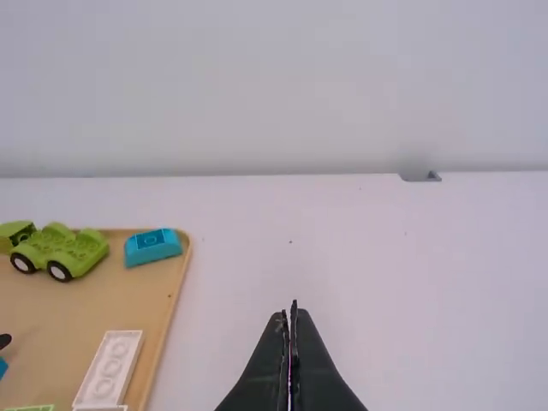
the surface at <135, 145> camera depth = 55.4 centimeters
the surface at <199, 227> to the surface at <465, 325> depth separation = 12.5 centimeters
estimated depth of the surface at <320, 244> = 41.1 centimeters
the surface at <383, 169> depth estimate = 59.2 centimeters
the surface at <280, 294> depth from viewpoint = 34.5 centimeters
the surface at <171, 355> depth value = 28.7 centimeters
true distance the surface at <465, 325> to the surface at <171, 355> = 27.1 centimeters
